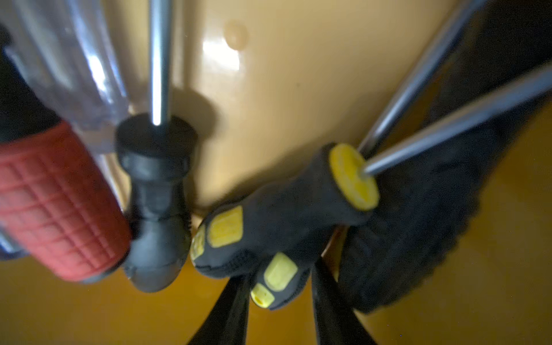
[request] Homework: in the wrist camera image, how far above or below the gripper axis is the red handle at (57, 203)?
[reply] About 5.6 cm up.
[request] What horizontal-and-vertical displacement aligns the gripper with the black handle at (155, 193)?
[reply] Approximately 4.2 cm left and 5.0 cm up.
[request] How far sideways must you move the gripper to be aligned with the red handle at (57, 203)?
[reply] Around 6.0 cm left.
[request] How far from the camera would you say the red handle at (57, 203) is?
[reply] Close to 5.2 cm.
